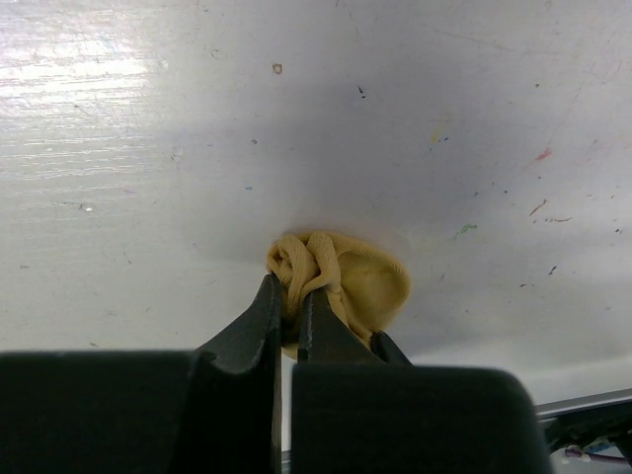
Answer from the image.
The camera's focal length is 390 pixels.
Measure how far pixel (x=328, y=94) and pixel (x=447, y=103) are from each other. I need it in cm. About 4 cm, straight-line.
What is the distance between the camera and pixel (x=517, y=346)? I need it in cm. About 25 cm.
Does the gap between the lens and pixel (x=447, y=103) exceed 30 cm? no
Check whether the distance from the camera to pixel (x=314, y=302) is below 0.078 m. no
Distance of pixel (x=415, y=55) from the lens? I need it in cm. 11 cm.
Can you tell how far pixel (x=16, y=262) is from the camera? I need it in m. About 0.13 m from the camera.
